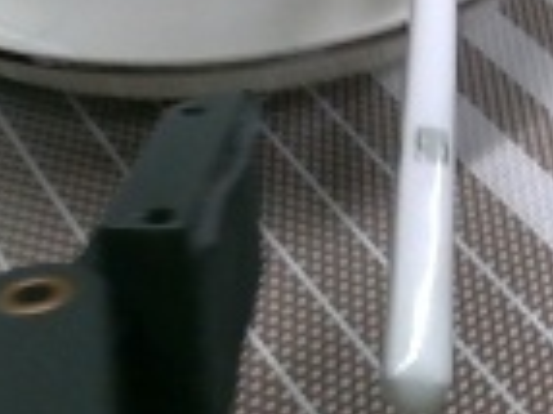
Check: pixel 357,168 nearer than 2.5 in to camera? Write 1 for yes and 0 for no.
0
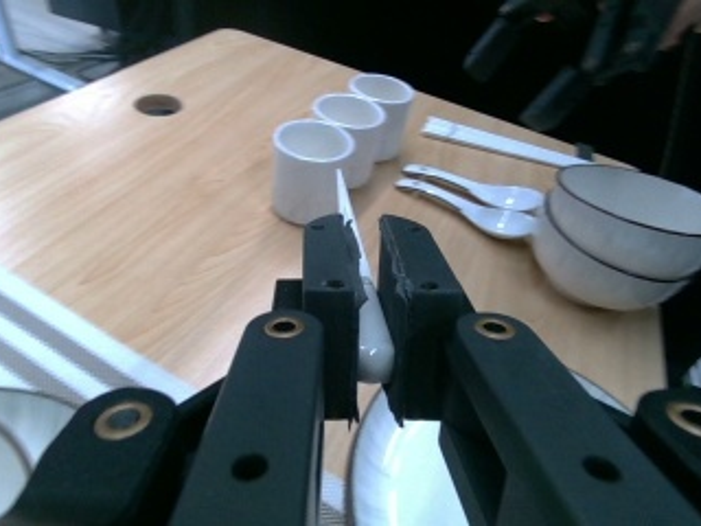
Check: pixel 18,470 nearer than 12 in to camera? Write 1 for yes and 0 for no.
1
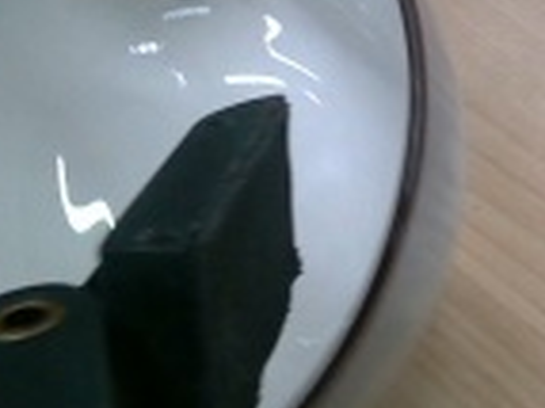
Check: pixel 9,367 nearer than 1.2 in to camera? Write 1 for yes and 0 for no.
0
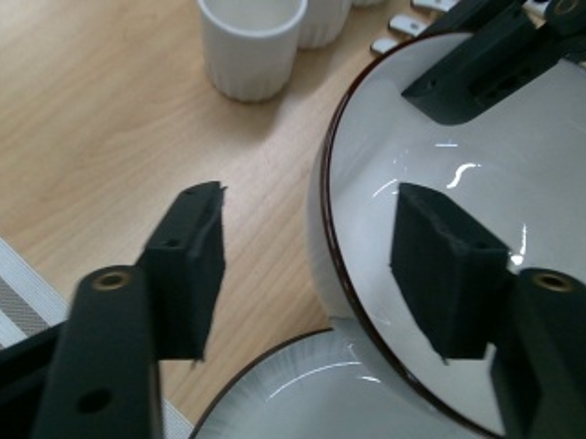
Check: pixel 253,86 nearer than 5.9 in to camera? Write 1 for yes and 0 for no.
0
